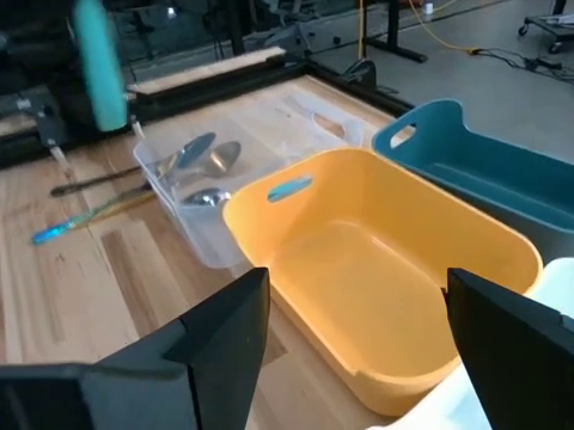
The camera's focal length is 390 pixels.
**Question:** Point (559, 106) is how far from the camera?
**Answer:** 2301 millimeters

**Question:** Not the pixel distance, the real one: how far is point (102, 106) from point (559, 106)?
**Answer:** 2824 millimeters

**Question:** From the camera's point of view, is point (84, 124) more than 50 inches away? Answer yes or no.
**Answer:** No

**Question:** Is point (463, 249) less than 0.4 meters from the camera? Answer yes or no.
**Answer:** Yes

